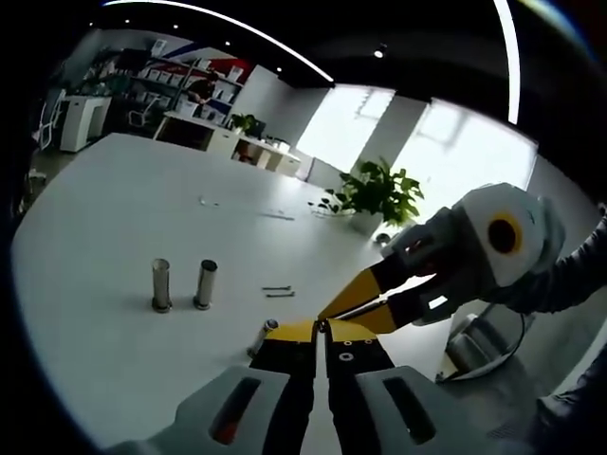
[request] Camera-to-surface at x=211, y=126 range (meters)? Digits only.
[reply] 2.27
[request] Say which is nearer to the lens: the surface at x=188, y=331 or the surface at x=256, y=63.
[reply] surface at x=188, y=331
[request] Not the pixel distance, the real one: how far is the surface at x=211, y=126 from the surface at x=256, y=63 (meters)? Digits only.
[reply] 3.30
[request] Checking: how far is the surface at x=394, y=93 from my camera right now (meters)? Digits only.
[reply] 2.75
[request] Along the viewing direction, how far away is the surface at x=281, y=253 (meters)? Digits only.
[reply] 0.42
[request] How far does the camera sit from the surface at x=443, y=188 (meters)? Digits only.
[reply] 2.19
